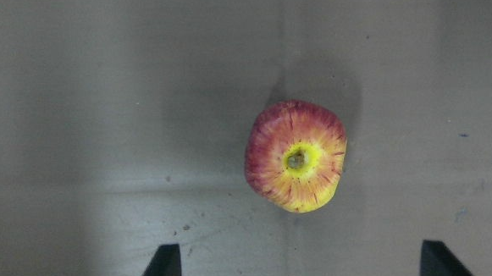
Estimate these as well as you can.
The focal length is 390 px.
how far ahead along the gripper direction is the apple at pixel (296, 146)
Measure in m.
0.079m.

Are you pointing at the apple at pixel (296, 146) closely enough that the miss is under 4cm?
Yep.

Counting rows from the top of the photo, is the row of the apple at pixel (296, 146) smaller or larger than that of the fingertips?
Smaller.

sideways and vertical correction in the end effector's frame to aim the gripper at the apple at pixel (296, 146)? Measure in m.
Right: 0.004m, up: 0.029m.

